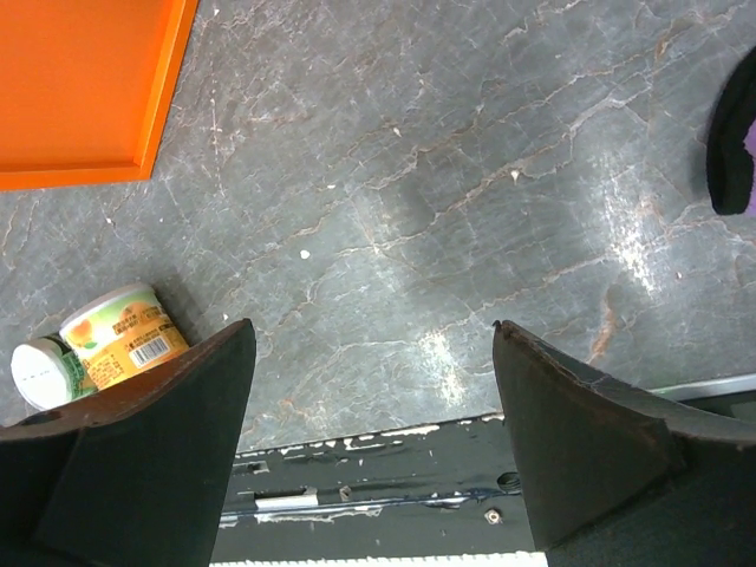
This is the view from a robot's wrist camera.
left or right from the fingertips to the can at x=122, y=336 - left
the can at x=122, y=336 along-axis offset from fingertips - 4.3 in
